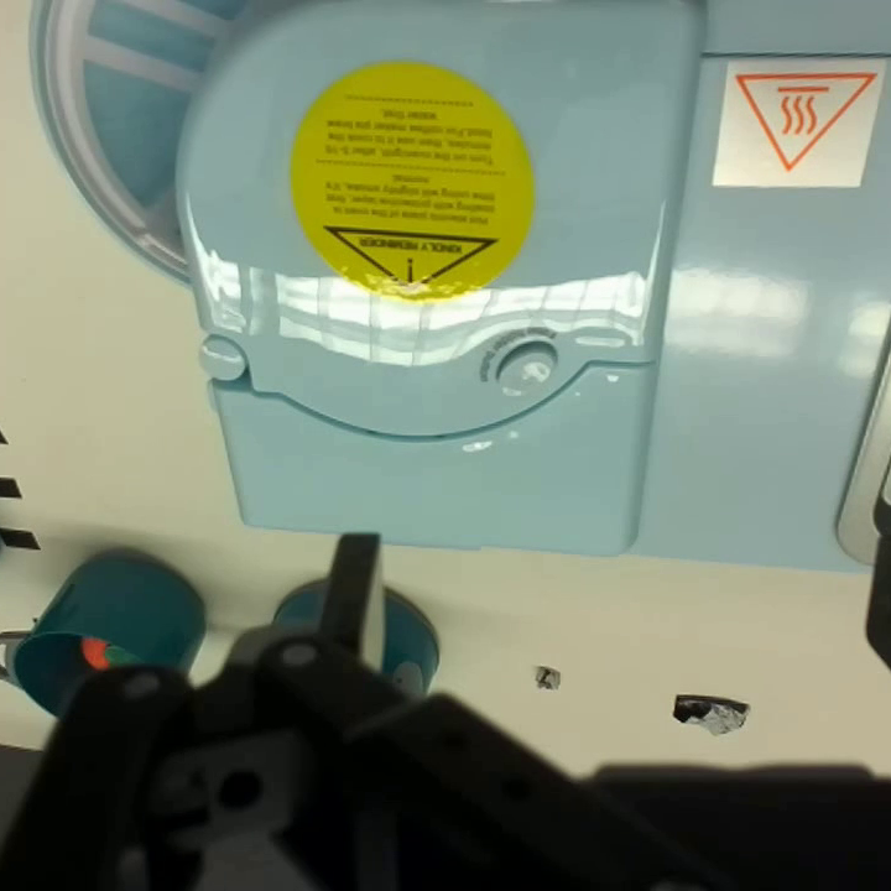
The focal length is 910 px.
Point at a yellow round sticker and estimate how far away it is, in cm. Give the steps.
Pixel: (411, 159)
Edges: (291, 181), (532, 181)
Size in pixels = 532 - 291 = 241 px
Physical size ≈ 6.4 cm
Depth = focal length · physical size / size in pixels = 910 · 6.4 / 241 = 24.2 cm
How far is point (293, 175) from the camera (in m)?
0.240
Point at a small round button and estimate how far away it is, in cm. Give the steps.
Pixel: (526, 369)
Edges: (497, 381), (556, 354)
Size in pixels = √((556 - 497)² + (381 - 354)²) = 65 px
Physical size ≈ 1.9 cm
Depth = focal length · physical size / size in pixels = 910 · 1.9 / 65 = 26.6 cm
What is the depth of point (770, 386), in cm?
26.3
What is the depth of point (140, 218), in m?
0.276
